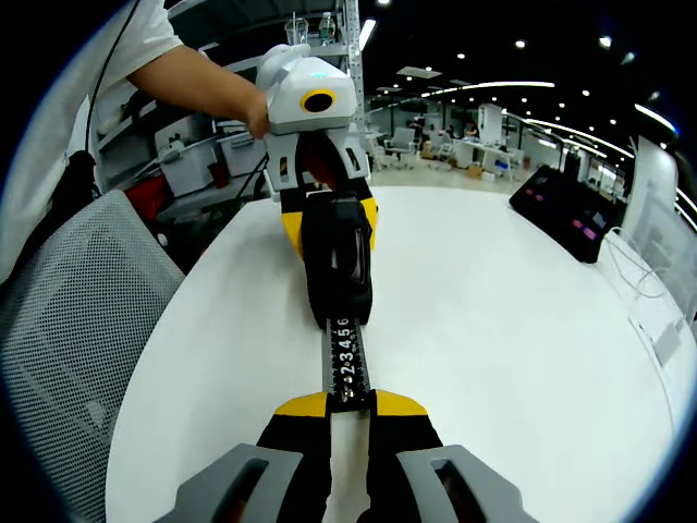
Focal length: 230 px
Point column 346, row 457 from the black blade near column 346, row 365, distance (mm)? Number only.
55
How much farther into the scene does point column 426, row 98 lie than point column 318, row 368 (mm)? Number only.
3905
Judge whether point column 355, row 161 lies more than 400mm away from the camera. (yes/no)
No.
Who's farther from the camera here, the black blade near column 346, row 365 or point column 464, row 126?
point column 464, row 126
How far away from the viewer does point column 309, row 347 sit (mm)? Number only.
162
